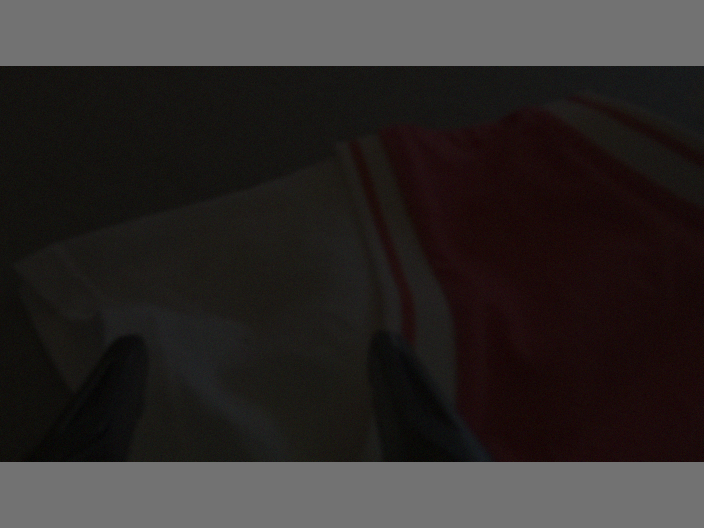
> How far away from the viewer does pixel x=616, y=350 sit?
185 mm
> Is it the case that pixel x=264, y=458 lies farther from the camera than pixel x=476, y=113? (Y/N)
N
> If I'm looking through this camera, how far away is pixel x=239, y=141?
248 mm
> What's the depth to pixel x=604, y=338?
184 mm
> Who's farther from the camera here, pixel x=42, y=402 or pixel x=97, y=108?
Pixel x=97, y=108
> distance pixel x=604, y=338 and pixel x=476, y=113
123 mm
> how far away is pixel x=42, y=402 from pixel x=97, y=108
160 mm
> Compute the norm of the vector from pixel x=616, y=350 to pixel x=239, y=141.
166 mm
